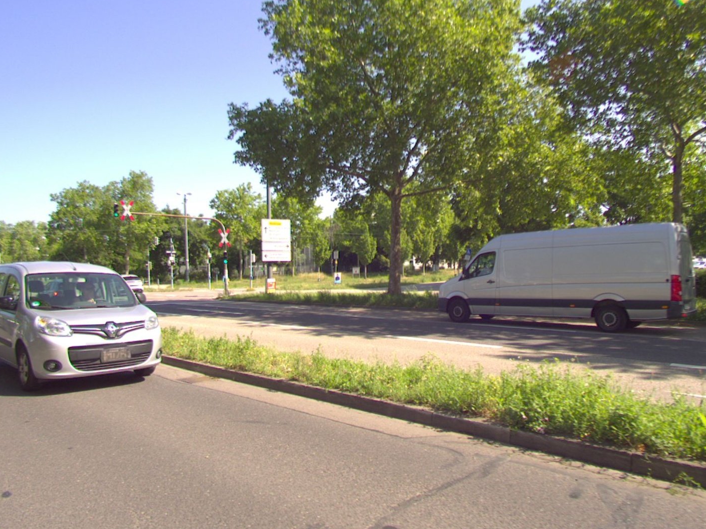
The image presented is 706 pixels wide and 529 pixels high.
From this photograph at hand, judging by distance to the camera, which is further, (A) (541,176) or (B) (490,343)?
(A) (541,176)

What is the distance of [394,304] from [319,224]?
53.5 metres

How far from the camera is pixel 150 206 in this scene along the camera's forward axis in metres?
70.8

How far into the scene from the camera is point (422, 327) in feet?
50.4

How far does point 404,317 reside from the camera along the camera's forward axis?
19.8 metres

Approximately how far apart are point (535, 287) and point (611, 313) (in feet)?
6.54

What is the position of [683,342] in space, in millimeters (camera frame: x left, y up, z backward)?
(-7446, -1712, -11033)

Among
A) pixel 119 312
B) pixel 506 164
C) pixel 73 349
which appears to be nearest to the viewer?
pixel 73 349

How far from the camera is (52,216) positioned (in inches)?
2804

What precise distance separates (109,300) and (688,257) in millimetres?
12039

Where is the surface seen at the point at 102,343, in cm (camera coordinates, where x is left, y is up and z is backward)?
(384, -118, -777)

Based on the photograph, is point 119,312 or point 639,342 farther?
point 639,342

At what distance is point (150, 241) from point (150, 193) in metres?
7.12

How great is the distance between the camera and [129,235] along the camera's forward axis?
216 feet

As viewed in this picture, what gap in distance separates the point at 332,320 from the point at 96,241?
5693cm

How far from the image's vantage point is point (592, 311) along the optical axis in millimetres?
12246

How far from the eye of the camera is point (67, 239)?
7093 centimetres

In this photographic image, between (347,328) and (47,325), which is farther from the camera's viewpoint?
(347,328)

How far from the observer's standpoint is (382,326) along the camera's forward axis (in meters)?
15.7

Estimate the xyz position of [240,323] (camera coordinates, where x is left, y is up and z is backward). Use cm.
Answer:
(400, -204, -1793)

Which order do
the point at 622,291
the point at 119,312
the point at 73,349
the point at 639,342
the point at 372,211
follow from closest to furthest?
the point at 73,349, the point at 119,312, the point at 639,342, the point at 622,291, the point at 372,211

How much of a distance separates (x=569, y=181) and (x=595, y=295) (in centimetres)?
1233

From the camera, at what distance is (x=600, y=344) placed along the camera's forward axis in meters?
11.1
